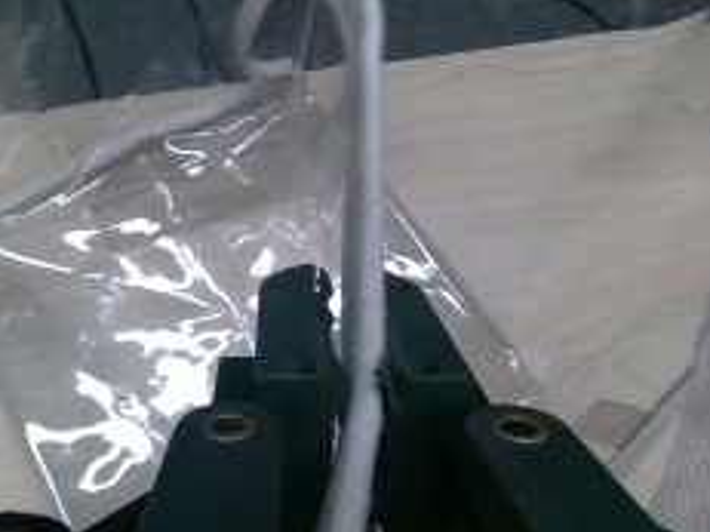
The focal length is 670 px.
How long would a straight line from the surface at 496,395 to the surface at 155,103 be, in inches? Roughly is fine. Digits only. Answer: 8
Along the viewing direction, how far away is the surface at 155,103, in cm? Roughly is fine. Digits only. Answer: 33
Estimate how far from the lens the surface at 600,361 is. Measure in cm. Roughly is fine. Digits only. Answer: 32
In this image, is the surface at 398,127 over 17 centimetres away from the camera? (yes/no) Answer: Yes.
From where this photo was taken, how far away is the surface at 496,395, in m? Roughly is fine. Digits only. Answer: 0.30
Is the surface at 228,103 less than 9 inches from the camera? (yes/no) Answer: No.
